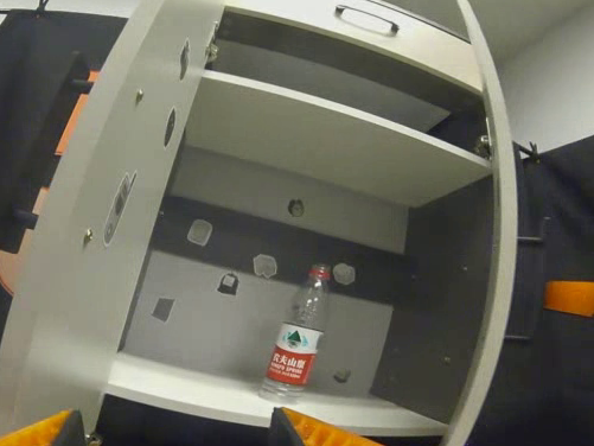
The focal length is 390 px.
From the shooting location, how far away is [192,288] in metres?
0.604

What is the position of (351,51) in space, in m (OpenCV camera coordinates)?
(0.107, -0.308, 0.557)

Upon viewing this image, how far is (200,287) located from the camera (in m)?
0.609

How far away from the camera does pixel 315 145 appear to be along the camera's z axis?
59.2 centimetres

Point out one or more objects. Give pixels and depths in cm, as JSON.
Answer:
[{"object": "bottom shelf", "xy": [193, 393], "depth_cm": 38.5}, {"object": "bottle", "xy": [297, 333], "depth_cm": 48.0}, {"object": "handle", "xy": [365, 19], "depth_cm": 52.4}, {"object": "cabinet", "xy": [337, 141], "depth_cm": 57.2}]

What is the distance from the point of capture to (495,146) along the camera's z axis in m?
0.526

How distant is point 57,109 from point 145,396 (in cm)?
79.4

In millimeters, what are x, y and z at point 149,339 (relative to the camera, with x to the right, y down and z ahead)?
(-234, 223, 567)

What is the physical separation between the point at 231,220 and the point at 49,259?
20.80 inches

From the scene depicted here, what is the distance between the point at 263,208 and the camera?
0.674 meters

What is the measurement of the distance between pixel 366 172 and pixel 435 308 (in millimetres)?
282

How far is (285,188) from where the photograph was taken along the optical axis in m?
0.696

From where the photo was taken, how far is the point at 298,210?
693 mm

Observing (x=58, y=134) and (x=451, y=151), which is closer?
(x=451, y=151)

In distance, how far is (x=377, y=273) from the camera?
709 millimetres

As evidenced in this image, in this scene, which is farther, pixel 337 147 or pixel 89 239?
pixel 337 147

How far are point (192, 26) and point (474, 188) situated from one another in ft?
1.633

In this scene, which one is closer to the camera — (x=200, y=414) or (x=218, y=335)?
(x=200, y=414)
